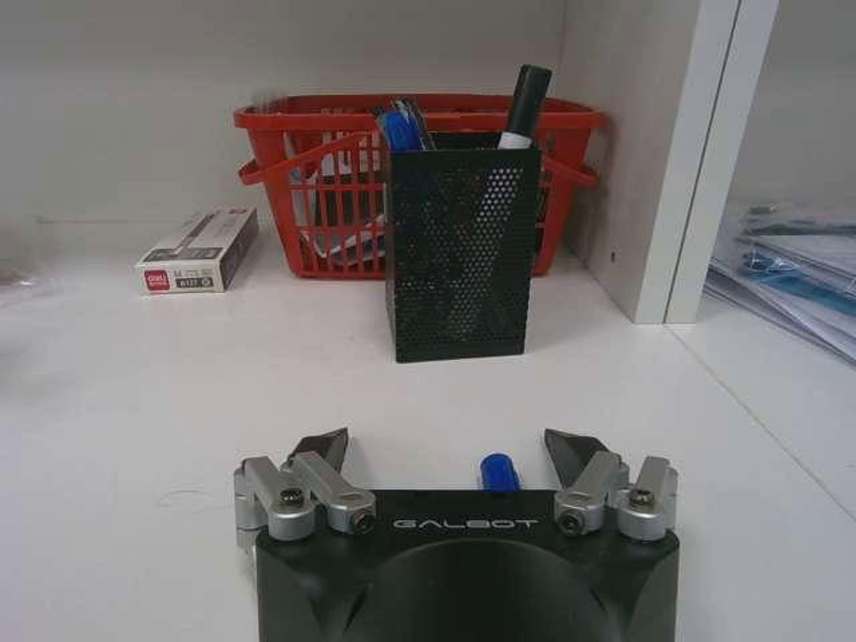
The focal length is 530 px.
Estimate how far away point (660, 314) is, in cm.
32.0
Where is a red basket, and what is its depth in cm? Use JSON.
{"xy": [335, 161], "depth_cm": 32.6}
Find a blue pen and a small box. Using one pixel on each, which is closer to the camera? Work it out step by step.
Blue pen: at (498, 470), depth: about 19.1 cm
Small box: at (197, 249), depth: about 38.0 cm
Depths: 19.1 < 38.0
Answer: blue pen
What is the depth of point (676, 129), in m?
0.271
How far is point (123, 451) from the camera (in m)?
0.221
